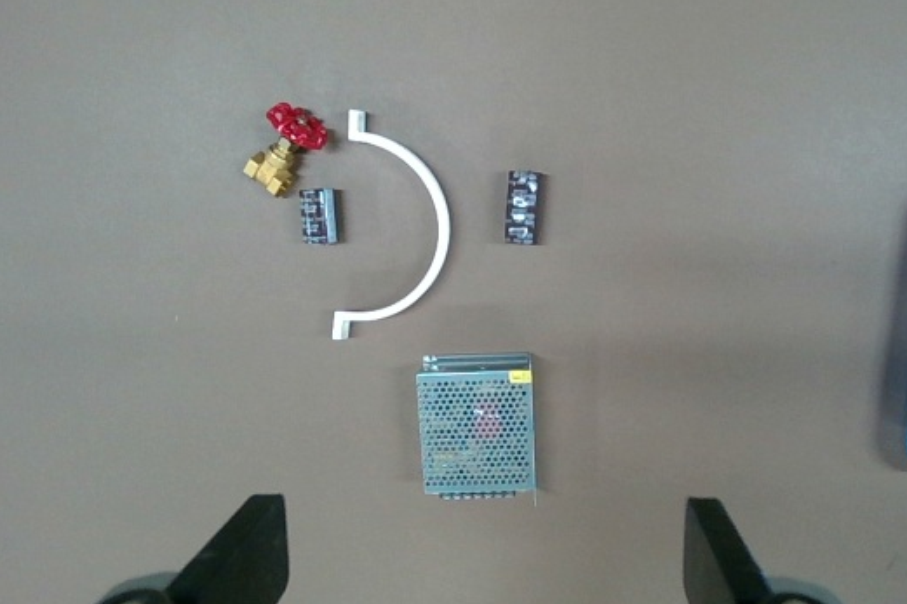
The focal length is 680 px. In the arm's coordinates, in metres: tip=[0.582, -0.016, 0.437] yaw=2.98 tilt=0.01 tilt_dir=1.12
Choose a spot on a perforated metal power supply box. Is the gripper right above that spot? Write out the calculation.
Perforated metal power supply box: at (474, 394)
Going straight down, the gripper lands at: (518, 300)
Offset right in the image ≈ -0.038 m
Offset up in the image ≈ -0.075 m
Image right, in the arm's axes = (cos(yaw), sin(yaw)) = (cos(2.98), sin(2.98)) = (-0.987, 0.161)
Image up, in the arm's axes = (-sin(yaw), cos(yaw)) = (-0.161, -0.987)
Move = offset right × image right + offset up × image up = -0.038 × (-0.987, 0.161) + (-0.075) × (-0.161, -0.987) = (0.050, 0.068) m
Target = tip + move = (0.582, -0.016) + (0.050, 0.068) = (0.632, 0.052) m
Distance to move = √(0.050² + 0.068²) = 0.084 m
Lined up (within 0.02 m)? 0.084 ≥ 0.02, so no
